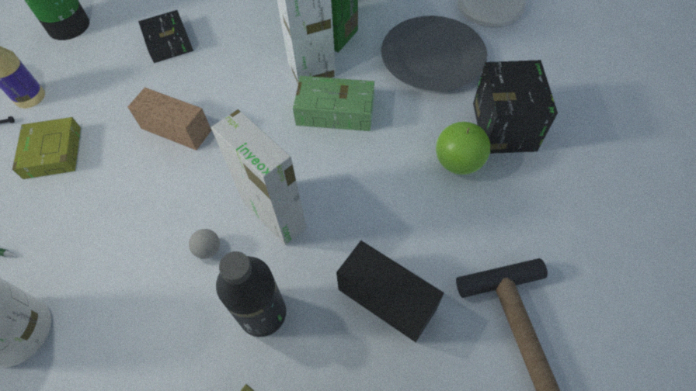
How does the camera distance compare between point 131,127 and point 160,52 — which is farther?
point 160,52

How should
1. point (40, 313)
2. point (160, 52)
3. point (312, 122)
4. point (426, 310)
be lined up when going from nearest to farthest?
point (426, 310)
point (40, 313)
point (312, 122)
point (160, 52)

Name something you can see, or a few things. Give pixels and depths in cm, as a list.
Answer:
- box (165, 36): 83.4 cm
- bottle (250, 294): 49.9 cm
- hammer (516, 312): 58.3 cm
- plate (433, 53): 83.4 cm

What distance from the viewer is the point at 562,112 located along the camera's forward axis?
0.767 metres

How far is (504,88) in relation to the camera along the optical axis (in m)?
0.675

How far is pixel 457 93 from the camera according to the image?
79.2 cm

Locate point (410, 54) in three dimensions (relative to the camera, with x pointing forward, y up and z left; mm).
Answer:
(833, 241, -107)

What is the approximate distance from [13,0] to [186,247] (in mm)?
673

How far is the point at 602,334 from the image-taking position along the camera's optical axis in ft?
1.941

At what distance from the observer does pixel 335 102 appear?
2.407 ft

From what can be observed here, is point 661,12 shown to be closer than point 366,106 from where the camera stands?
No

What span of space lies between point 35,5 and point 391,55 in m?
0.602

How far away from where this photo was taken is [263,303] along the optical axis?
1.693 ft

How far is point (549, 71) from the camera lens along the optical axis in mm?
811

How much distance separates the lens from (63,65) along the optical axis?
2.777 feet

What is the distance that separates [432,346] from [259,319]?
210mm

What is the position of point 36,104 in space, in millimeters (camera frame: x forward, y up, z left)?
(800, 150, 512)

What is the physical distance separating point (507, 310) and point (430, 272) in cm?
10.5
